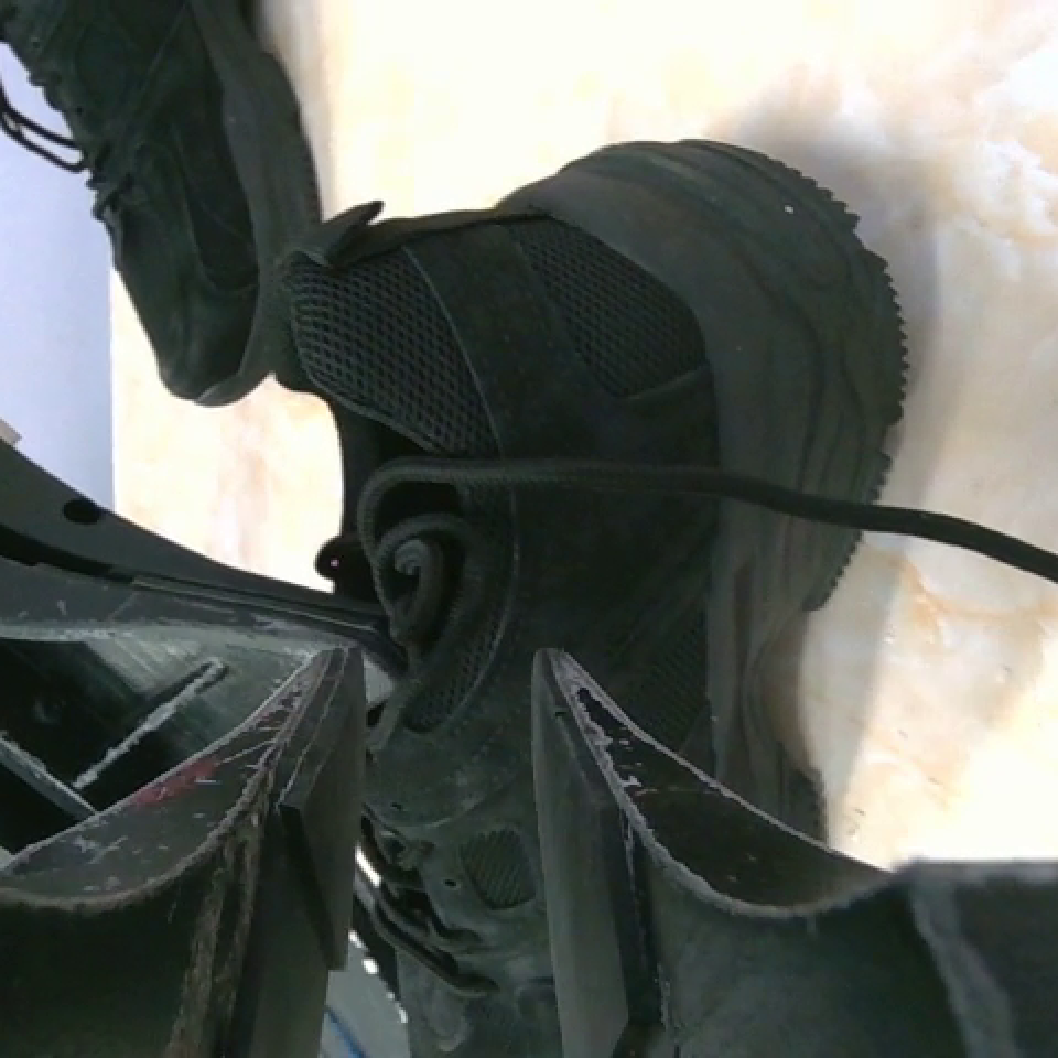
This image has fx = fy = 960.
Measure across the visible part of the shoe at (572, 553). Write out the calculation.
Physical size ≈ 12.2 cm
Opposite edges: (327, 225), (712, 741)
Size in pixels = √((712 − 327)² + (741 − 225)²) = 644 px
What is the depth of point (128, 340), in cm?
66.5
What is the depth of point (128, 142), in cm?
37.8
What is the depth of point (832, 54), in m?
0.20
